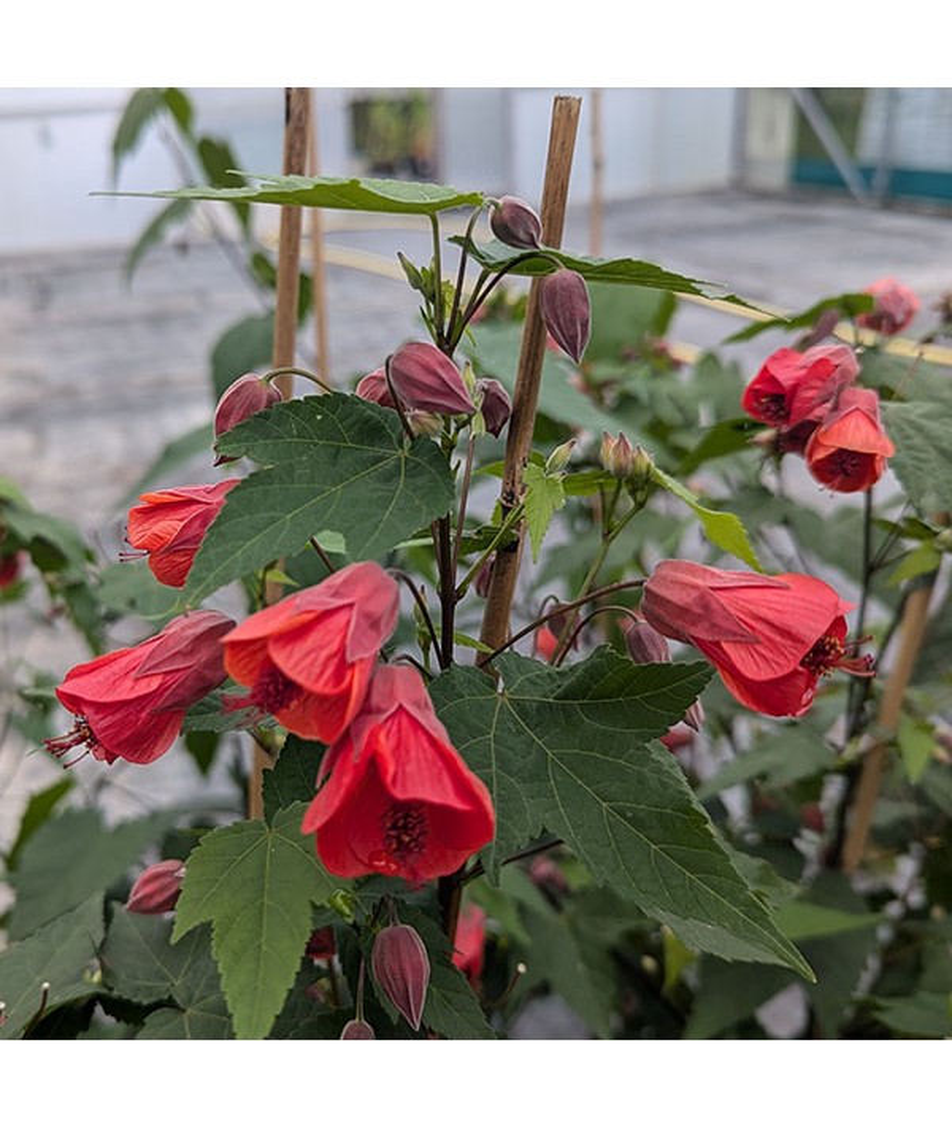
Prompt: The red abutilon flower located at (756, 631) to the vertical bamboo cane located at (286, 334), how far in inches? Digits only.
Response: 9.2

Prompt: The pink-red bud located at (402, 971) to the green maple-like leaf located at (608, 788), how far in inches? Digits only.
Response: 2.7

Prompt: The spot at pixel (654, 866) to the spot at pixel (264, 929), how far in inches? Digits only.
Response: 3.5

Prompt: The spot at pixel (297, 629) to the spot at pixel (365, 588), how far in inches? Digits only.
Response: 0.8

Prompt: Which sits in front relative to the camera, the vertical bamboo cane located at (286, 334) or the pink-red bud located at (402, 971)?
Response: pink-red bud

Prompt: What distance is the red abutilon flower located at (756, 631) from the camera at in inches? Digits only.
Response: 18.3

